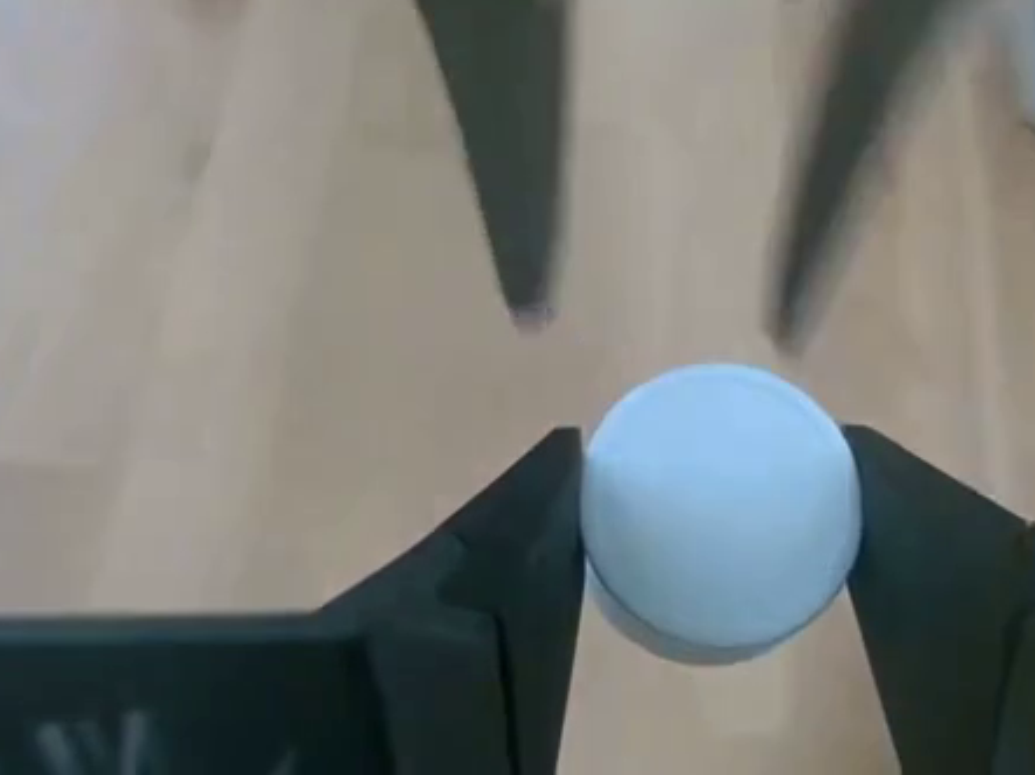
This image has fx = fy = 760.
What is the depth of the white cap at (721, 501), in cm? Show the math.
Physical size ≈ 3.8 cm
Edge pixels: (721, 365), (721, 661)
Size in pixels = 661 - 365 = 296 px
Distance from the camera = focal length × physical size / size in pixels = 760 × 3.8 / 296 = 9.8 cm
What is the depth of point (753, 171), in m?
0.327
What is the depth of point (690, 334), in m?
0.300
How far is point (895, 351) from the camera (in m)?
0.310
